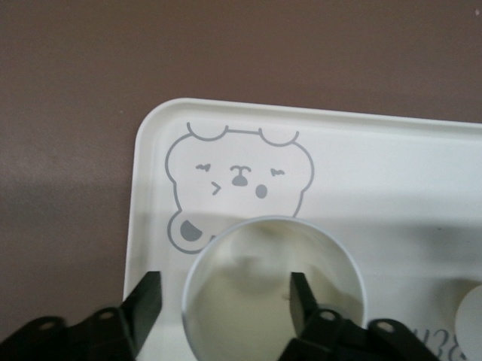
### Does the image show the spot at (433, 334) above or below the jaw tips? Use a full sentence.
The spot at (433, 334) appears below the jaw tips in the image.

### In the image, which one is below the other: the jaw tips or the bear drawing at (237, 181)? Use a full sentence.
The jaw tips appear below the bear drawing at (237, 181) in the image.

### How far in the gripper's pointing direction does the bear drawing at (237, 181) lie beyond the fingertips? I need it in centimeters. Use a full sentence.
Looking down the gripper's axis, the fingertips are behind the bear drawing at (237, 181) by 4.3 centimeters.

